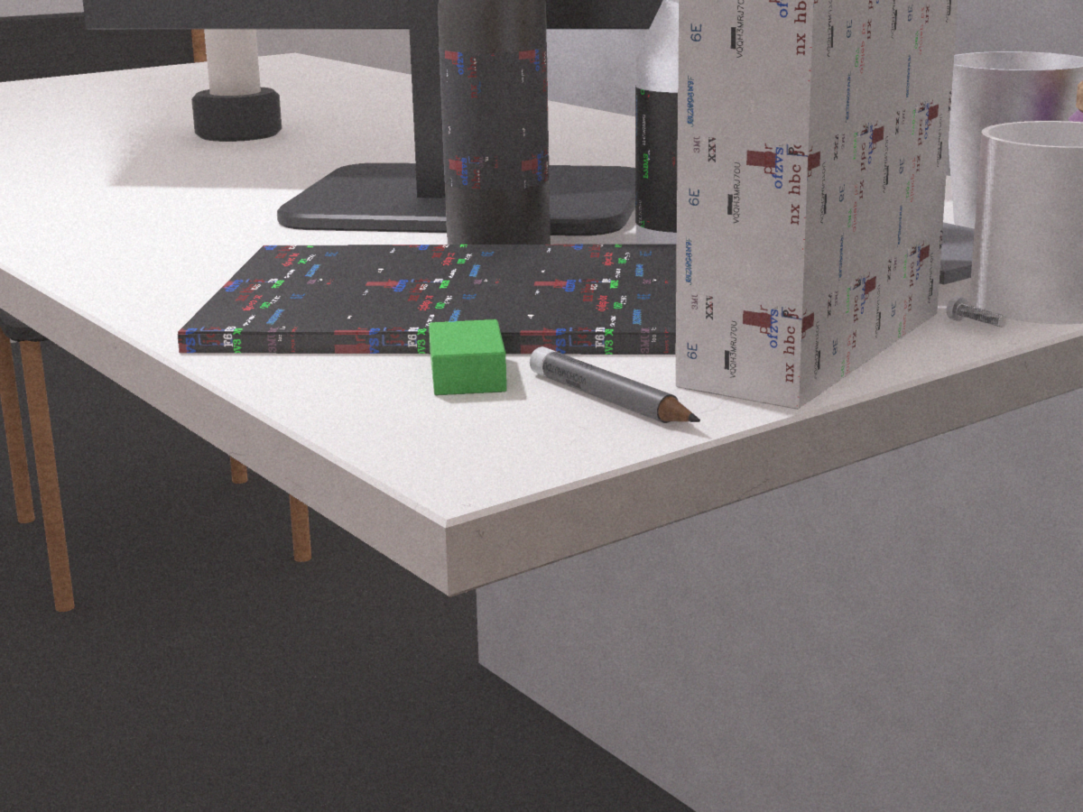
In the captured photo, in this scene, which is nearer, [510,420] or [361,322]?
[510,420]

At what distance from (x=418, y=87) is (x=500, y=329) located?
30.9 centimetres

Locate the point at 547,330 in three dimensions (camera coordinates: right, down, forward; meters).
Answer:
(0.003, -0.035, 0.730)

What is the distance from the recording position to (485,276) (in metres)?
0.823

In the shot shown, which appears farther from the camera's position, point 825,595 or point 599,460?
point 825,595

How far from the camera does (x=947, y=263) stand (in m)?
0.841

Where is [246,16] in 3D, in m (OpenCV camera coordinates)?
(-0.189, -0.250, 1.019)

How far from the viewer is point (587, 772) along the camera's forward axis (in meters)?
1.979

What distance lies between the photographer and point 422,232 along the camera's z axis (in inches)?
37.94

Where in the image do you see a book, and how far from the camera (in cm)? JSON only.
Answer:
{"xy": [442, 289], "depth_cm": 80.1}

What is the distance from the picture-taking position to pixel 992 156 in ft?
2.484

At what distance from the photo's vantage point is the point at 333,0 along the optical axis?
1.006 meters

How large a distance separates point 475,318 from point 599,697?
4.374ft

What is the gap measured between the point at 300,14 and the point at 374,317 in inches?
13.30

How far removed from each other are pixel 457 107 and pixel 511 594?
132.8 cm

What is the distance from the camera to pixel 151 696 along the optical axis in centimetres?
217.8

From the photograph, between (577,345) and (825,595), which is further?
(825,595)

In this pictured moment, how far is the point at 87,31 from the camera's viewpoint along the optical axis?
2.569 meters

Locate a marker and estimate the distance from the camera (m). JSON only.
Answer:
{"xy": [610, 386], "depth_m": 0.657}
